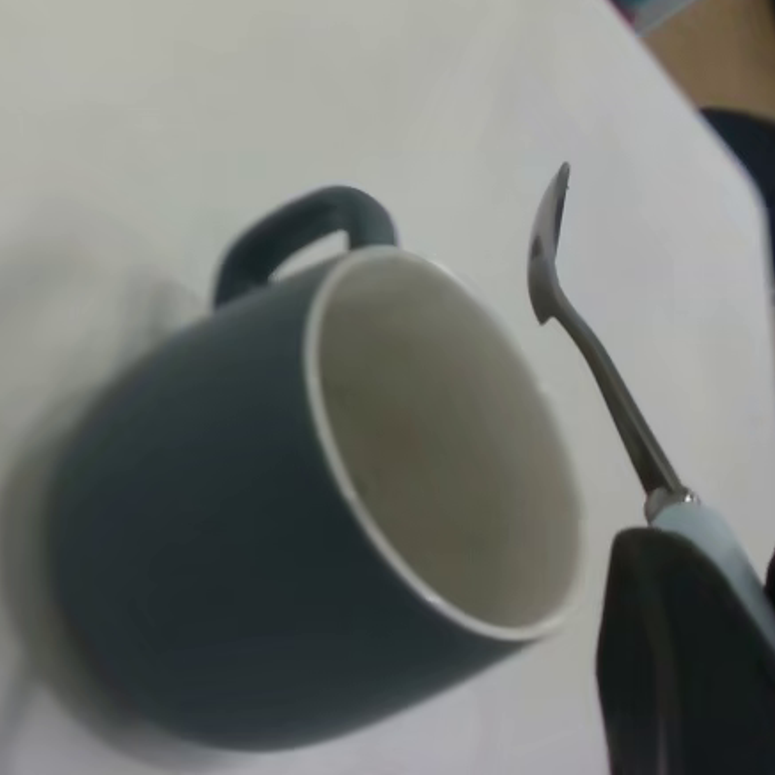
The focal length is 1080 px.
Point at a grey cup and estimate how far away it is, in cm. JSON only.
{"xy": [222, 527], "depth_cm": 19.2}
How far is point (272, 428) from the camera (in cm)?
18.1
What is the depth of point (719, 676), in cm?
9.6
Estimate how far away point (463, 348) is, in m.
0.237
